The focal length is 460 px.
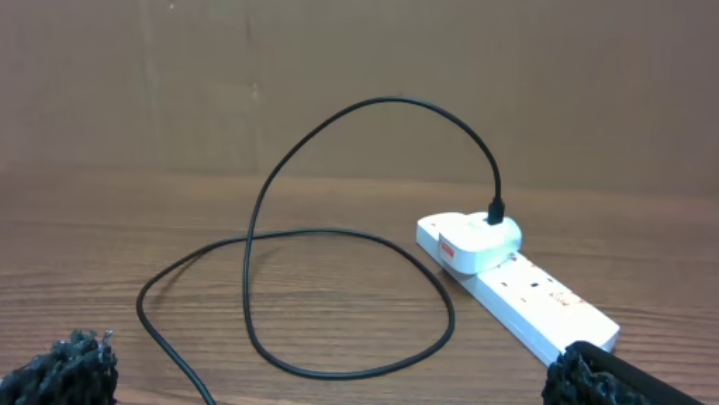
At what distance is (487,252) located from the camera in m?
0.39

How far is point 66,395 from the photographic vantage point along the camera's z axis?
77 mm

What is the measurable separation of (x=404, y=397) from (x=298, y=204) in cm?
29.5

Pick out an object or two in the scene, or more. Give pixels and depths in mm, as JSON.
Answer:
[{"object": "socket", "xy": [515, 283], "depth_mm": 381}]

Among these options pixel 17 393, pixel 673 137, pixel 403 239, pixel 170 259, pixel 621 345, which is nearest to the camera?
pixel 17 393

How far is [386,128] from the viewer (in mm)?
604

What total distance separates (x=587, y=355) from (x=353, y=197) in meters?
0.49

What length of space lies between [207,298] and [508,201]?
37.4 centimetres

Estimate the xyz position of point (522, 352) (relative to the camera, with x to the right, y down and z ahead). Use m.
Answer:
(0.121, 0.112, 0.345)

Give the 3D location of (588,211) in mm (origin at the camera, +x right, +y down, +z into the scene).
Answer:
(274, 11, 555)

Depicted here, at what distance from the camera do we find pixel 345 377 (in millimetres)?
319

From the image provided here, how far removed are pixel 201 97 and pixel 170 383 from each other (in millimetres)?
401

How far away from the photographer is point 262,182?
60.9cm

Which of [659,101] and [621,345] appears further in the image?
[659,101]

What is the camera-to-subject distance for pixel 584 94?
0.57m

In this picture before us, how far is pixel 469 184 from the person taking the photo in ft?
2.01

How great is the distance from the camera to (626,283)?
42.9cm

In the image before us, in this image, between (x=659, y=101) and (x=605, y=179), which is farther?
(x=605, y=179)
